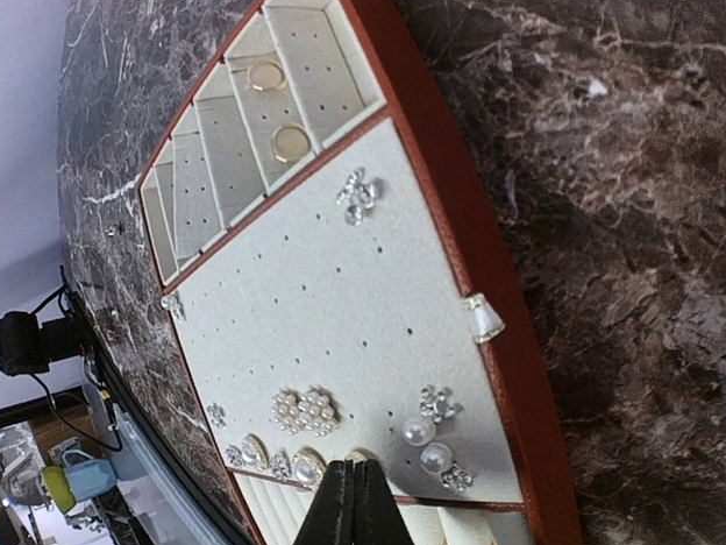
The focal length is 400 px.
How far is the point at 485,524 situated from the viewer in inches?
3.15

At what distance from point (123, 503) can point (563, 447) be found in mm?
4075

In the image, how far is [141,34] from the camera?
21.5 centimetres

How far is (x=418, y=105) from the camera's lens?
8.1 cm

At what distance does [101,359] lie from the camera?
449mm

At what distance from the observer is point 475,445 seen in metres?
0.08

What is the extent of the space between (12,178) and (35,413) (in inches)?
19.16

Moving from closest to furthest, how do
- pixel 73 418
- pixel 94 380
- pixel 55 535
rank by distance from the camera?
1. pixel 94 380
2. pixel 73 418
3. pixel 55 535

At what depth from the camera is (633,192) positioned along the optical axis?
0.07 m

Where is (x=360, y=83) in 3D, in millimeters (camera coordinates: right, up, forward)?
(-1, 54, 105)

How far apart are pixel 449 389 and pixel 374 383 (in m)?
0.02

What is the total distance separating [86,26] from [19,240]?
421mm

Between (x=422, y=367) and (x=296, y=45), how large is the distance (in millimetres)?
91

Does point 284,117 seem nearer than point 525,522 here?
No

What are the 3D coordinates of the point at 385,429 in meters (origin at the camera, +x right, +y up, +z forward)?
(0.006, -0.039, 0.094)

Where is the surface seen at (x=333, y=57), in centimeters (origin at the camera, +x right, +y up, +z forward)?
(-0.8, 6.2, 10.4)

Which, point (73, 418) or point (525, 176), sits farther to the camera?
point (73, 418)

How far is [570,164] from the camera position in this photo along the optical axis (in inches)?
3.06

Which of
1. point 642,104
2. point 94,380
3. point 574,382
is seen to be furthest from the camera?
point 94,380

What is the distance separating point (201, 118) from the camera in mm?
131

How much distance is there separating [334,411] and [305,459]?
0.083 feet

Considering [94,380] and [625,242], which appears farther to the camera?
[94,380]

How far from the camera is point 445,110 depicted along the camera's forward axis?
0.09 m
